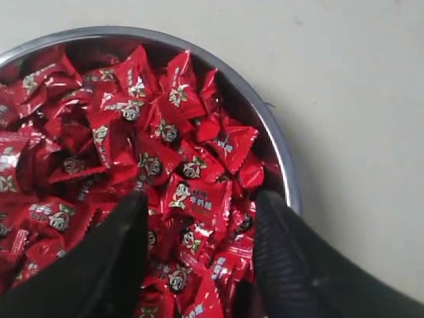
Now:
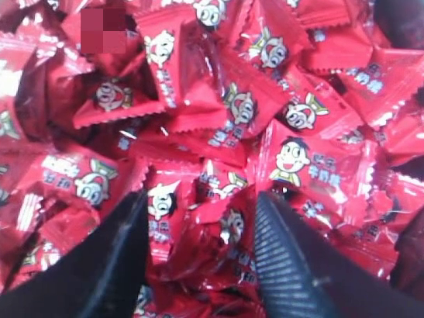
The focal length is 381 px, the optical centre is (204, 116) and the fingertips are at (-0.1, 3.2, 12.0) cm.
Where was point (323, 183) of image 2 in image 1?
[200, 207]
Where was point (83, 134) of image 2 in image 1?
[55, 191]
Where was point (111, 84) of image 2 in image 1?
[73, 158]
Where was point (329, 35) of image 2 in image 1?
[202, 121]
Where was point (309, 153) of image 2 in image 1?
[190, 189]
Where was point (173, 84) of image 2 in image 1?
[107, 154]
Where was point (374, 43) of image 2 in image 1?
[222, 124]
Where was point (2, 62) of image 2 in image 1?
[10, 148]
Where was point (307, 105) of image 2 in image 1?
[194, 162]
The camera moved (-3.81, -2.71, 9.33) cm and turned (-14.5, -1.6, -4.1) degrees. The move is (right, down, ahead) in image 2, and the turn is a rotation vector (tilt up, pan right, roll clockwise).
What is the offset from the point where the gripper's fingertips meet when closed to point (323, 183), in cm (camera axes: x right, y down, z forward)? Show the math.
Match in image 1: (200, 207)
Lens distortion: small
Without the rotation = (200, 207) rotated by (14.5, 1.6, 4.1) degrees = (208, 109)
Shift in x = 208 − 323 = -115 px
Pixels from centre = 208 − 204 = 4 px
Depth = (focal length × move right − pixels from centre × move ahead) ÷ shift = (381 × (-3.81) − 4 × 9.33) ÷ (-115) = (-1451.61 − 37.32) ÷ (-115) = -1488.93 ÷ (-115) = 12.9 cm
Right of the camera = (x − centre x) × depth ÷ focal length = (323 − 204) × 12.9 ÷ 381 = 4.0 cm
Down from the camera = (y − centre y) × depth ÷ focal length = (183 − 116) × 12.9 ÷ 381 = 2.3 cm
Offset = (right, down, depth) − fingertips = (4.0, 2.3, 12.9) − (-0.1, 3.2, 12.0) = (4.1, -0.9, 0.9) cm
Between the fingers? maybe
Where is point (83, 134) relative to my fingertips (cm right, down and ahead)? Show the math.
Match in image 1: (55, 191)
Lens distortion: small
Without the rotation = (55, 191) rotated by (14.5, 1.6, 4.1) degrees = (68, 83)
Shift in y = 83 − 134 = -51 px
Pixels from centre = 83 − 116 = -33 px
Depth = (focal length × move down − pixels from centre × move ahead) ÷ shift = (381 × (-2.71) − (-33) × 9.33) ÷ (-51) = (-1032.51 − (-307.89)) ÷ (-51) = -724.62 ÷ (-51) = 14.2 cm
Right of the camera = (x − centre x) × depth ÷ focal length = (83 − 204) × 14.2 ÷ 381 = -4.5 cm
Down from the camera = (y − centre y) × depth ÷ focal length = (134 − 116) × 14.2 ÷ 381 = 0.7 cm
Offset = (right, down, depth) − fingertips = (-4.5, 0.7, 14.2) − (-0.1, 3.2, 12.0) = (-4.4, -2.5, 2.2) cm
Between the fingers? no
